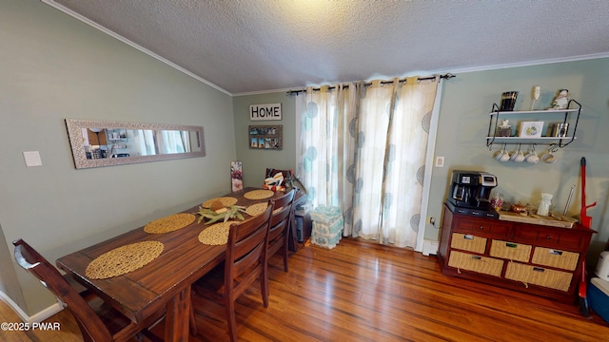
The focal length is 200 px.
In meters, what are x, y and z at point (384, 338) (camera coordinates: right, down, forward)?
(0.58, 1.21, 1.41)

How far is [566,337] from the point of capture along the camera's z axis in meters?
1.41

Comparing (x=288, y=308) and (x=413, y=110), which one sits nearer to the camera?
(x=288, y=308)

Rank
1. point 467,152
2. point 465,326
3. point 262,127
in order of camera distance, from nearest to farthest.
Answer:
point 465,326 → point 467,152 → point 262,127

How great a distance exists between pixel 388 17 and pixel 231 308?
2.26 metres

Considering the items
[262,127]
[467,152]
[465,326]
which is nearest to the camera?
[465,326]

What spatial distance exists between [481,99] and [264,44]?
223 cm

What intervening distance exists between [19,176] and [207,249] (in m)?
1.53

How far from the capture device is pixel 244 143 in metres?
3.27

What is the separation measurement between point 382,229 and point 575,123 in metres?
2.00

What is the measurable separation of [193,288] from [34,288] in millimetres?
1375

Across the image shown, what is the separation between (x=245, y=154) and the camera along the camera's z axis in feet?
10.8

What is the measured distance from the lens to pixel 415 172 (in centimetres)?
232

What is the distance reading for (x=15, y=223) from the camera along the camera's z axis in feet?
4.69

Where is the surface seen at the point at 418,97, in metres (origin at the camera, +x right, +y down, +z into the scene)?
(1.27, -0.82, 2.18)

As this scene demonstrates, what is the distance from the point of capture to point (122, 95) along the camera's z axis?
192cm

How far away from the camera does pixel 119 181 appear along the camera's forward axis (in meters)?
1.95

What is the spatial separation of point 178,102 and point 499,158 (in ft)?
11.8

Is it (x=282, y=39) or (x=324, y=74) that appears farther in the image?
(x=324, y=74)

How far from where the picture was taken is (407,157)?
2.33 metres

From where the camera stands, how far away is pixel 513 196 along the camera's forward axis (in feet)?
6.55

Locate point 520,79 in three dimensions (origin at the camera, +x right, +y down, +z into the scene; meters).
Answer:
(2.03, -0.87, 1.85)

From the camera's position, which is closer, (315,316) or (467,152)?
(315,316)
